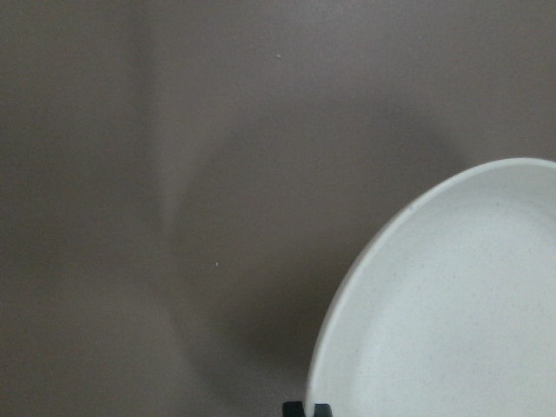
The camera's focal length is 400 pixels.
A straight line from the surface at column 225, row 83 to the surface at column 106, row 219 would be 92 millimetres long.
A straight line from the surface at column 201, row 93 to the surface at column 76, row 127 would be 63 millimetres long.
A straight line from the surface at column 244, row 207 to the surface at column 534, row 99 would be 213 millimetres long.
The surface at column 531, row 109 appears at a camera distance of 273 millimetres.
